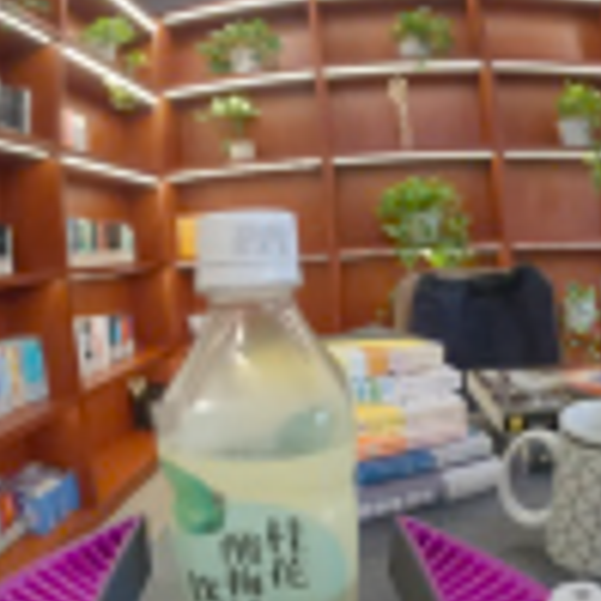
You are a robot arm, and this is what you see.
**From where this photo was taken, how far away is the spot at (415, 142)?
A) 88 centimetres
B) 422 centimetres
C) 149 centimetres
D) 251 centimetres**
D

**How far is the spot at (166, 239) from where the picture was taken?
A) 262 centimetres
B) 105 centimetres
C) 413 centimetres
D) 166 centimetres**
A

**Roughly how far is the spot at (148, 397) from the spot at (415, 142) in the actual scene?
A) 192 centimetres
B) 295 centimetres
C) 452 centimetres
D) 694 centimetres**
A

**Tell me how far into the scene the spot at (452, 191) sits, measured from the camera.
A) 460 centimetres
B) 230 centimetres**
B

